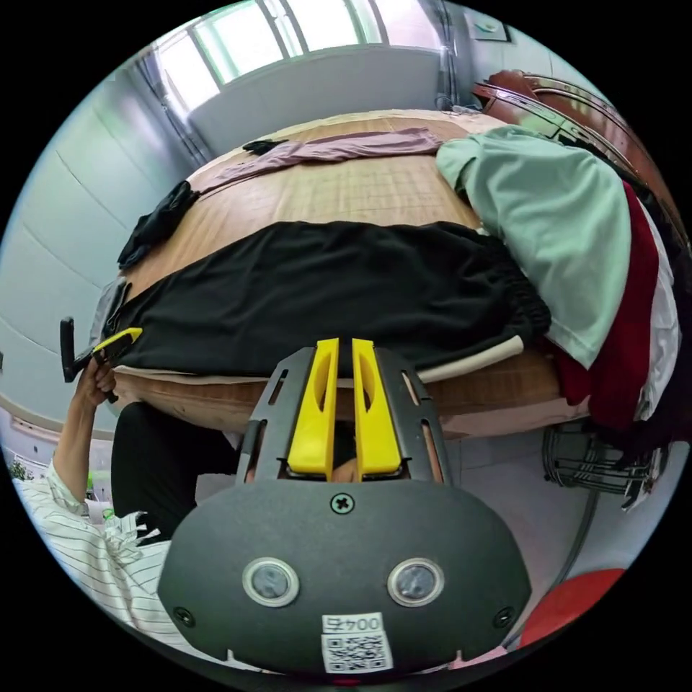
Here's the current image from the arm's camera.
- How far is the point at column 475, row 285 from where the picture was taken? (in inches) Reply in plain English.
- It's roughly 9.9 in from the lens.
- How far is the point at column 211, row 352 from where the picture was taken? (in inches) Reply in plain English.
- It's roughly 12.8 in from the lens.
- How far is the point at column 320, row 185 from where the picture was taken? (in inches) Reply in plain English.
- It's roughly 19.3 in from the lens.
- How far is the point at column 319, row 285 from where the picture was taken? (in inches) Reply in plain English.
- It's roughly 12.6 in from the lens.
